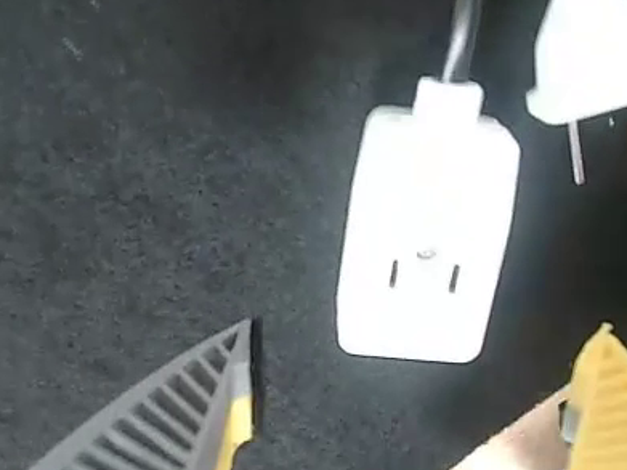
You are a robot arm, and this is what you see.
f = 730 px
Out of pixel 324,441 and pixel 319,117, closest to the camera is pixel 319,117.
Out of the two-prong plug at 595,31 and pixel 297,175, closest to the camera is the two-prong plug at 595,31.
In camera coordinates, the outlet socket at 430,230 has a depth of 14.3 centimeters.
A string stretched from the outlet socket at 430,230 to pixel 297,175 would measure 3.1 centimeters.
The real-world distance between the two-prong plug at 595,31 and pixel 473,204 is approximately 3.7 centimeters.
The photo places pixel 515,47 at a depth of 14.4 centimeters.
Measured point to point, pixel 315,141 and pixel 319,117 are 0.5 centimeters apart.
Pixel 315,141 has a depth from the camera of 15.2 centimeters.
